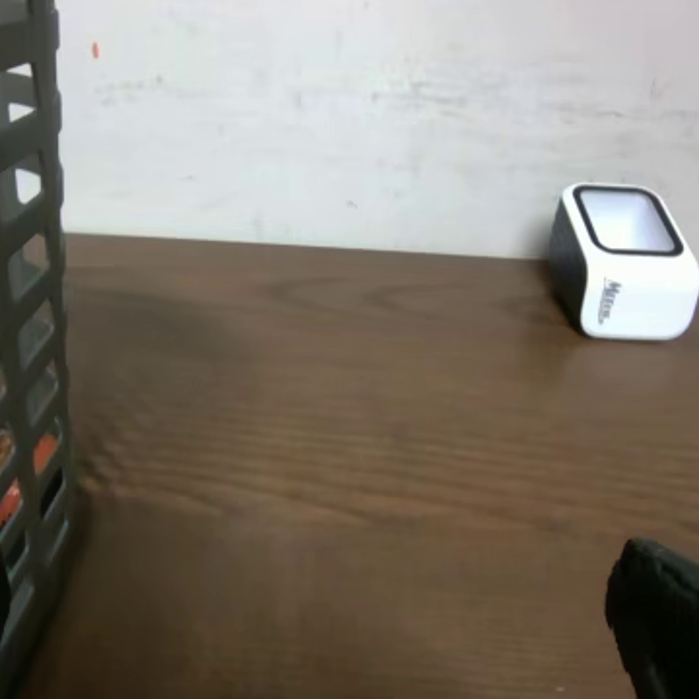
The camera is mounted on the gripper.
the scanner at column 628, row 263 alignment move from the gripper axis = right by 23 centimeters, down by 7 centimeters
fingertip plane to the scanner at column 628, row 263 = 36 centimeters
